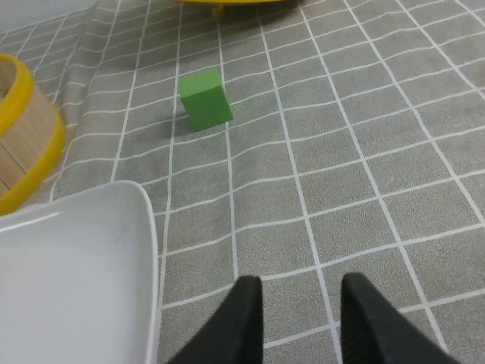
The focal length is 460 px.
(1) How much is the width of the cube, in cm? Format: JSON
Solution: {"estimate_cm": 3.6}
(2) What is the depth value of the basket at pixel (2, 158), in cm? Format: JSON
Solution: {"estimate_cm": 36.3}
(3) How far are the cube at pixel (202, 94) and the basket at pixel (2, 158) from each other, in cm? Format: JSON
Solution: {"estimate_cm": 16.5}
